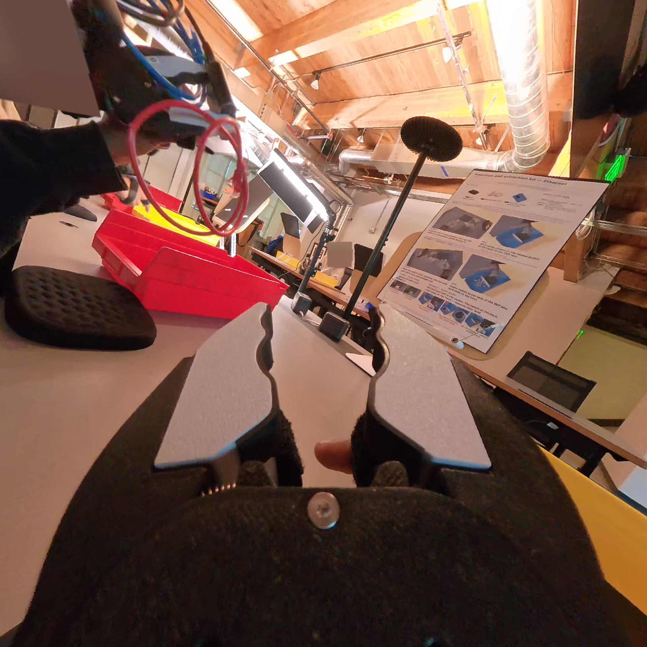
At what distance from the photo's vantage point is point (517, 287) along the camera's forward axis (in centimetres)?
54.4

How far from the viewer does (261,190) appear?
4.368ft

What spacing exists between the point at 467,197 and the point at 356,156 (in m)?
4.360

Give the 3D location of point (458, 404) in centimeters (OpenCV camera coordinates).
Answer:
(3.8, 2.3, 7.6)

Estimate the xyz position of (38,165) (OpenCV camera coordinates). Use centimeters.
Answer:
(-31.5, -17.5, 30.1)

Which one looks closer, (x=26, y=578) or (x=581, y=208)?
(x=26, y=578)

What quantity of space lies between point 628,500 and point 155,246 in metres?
5.092

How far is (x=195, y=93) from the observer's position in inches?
14.39

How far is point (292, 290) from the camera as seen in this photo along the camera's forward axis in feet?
10.335

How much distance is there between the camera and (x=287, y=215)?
300.3 cm

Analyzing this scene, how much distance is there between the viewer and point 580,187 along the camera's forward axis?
0.572 m

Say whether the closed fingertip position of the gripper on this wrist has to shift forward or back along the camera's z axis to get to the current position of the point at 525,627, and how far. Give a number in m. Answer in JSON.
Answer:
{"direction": "back", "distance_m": 0.107}

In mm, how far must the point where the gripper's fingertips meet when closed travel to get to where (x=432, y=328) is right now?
511

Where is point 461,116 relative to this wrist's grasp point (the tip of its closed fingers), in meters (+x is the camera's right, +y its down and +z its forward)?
(1.548, -2.314, 2.900)

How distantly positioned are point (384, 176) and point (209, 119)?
5340 mm

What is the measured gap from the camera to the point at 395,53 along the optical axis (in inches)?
120.18

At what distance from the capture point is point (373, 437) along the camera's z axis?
2.87 inches

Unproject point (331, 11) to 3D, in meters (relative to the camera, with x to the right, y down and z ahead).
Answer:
(0.084, -3.310, 2.884)

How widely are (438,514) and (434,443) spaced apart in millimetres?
18

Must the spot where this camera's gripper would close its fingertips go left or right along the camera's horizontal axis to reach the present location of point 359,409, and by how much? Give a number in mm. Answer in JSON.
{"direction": "right", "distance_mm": 58}

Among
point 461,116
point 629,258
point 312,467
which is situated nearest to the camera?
point 312,467

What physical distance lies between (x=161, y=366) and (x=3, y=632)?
219 mm

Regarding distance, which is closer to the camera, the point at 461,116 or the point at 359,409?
the point at 359,409

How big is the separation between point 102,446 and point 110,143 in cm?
34.4

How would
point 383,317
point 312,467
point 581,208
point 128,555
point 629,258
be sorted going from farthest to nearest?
point 629,258 → point 581,208 → point 312,467 → point 383,317 → point 128,555

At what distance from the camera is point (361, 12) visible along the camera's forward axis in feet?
8.441

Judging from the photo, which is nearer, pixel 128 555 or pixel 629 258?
pixel 128 555
